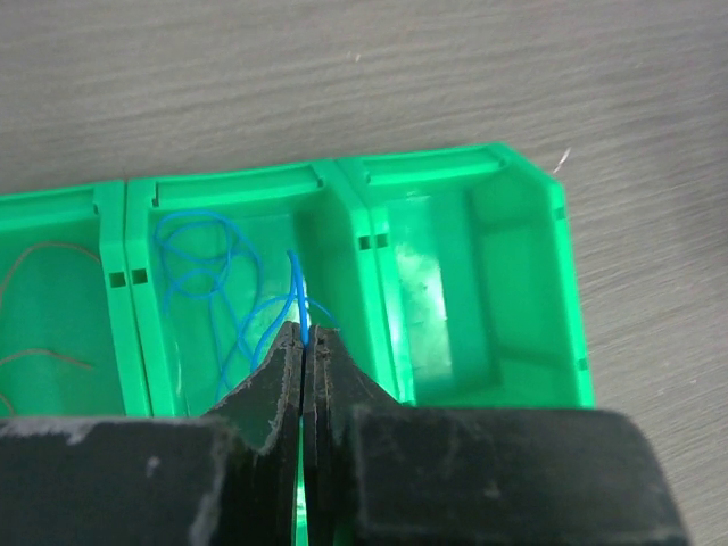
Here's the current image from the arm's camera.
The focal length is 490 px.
Find the distance between the spot at column 617, row 287 and the camera.
Answer:
16.0 inches
Find the distance between the spot at column 334, row 207 and the camera.
Answer:
10.8 inches
Find the distance between the spot at column 411, row 31 and the camera.
Answer:
14.0 inches
Find the distance between the spot at column 230, row 104 and the camera.
Answer:
12.4 inches
Find the distance between the spot at column 419, row 345 and the camera.
Answer:
13.8 inches
Find the distance between the spot at column 63, row 239 and the camera.
Answer:
10.5 inches
The spot at column 714, row 474 is how far from the camera?
Answer:
17.0 inches
If you stretched a string from the spot at column 419, row 345 straight to the spot at column 714, row 474, how long would it be?
Answer:
11.4 inches
